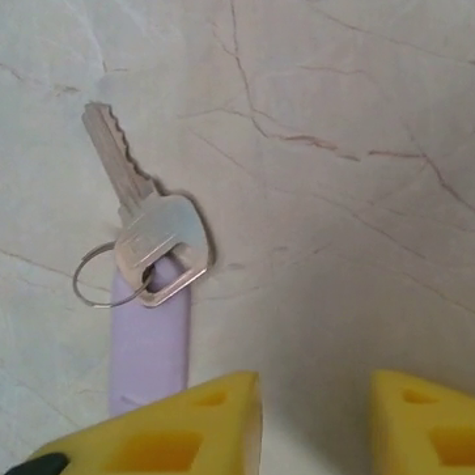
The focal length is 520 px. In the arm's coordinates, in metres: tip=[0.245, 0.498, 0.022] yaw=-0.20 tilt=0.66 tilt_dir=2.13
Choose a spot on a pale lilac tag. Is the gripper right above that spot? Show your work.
Pale lilac tag: at (148, 346)
Spot straight below the gripper: (329, 385)
Offset right in the picture ≈ -0.046 m
Offset up in the picture ≈ 0.002 m
Picture right, in the arm's axes = (cos(yaw), sin(yaw)) = (cos(-0.20), sin(-0.20)) = (0.980, -0.199)
Picture up, in the arm's axes = (-sin(yaw), cos(yaw)) = (0.199, 0.980)
Move = offset right × picture right + offset up × picture up = -0.046 × (0.980, -0.199) + 0.002 × (0.199, 0.980) = (-0.045, 0.011) m
New position = tip + move = (0.245, 0.498) + (-0.045, 0.011) = (0.200, 0.509) m
Distance to move = √((-0.045)² + 0.011²) = 0.046 m
Lined up (within 0.02 m)? 0.046 ≥ 0.02, so no
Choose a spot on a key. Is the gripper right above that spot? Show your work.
Key: at (161, 238)
Spot straight below the gripper: (329, 385)
Offset right in the picture ≈ -0.041 m
Offset up in the picture ≈ 0.027 m
Picture right, in the arm's axes = (cos(yaw), sin(yaw)) = (cos(-0.20), sin(-0.20)) = (0.980, -0.199)
Picture up, in the arm's axes = (-sin(yaw), cos(yaw)) = (0.199, 0.980)
Move = offset right × picture right + offset up × picture up = -0.041 × (0.980, -0.199) + 0.027 × (0.199, 0.980) = (-0.035, 0.035) m
New position = tip + move = (0.245, 0.498) + (-0.035, 0.035) = (0.210, 0.533) m
Distance to move = √((-0.035)² + 0.035²) = 0.049 m
Lined up (within 0.02 m)? 0.049 ≥ 0.02, so no
